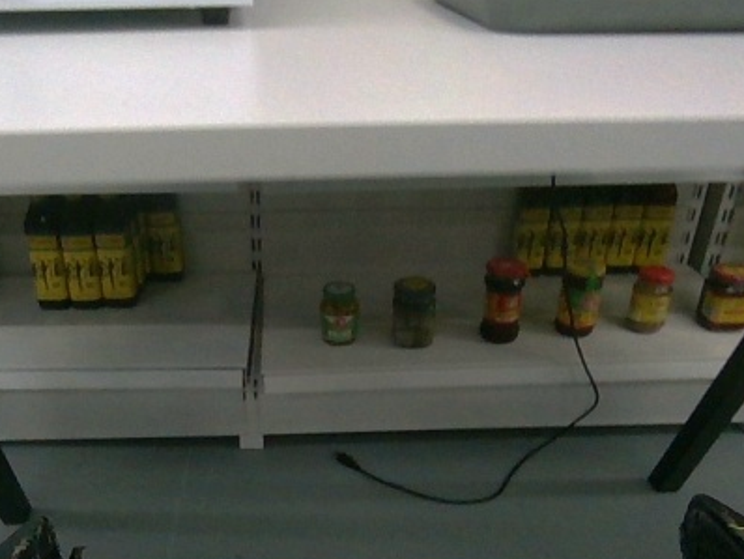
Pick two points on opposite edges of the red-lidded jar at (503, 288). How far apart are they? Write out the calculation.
Physical span ≈ 14.6 cm
Edge pixels: (495, 343), (509, 258)
Apparent span = √((509 - 495)² + (343 - 258)²) = 86 px
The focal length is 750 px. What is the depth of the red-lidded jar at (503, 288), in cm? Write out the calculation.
Depth = focal length · physical span / apparent span = 750 · 14.6 / 86 = 127.3 cm
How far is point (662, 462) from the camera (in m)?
1.204
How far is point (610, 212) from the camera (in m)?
1.465
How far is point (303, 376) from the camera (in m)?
1.218
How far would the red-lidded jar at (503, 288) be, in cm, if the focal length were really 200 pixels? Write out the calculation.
Depth = focal length · physical span / apparent span = 200 · 14.6 / 86 = 34.0 cm
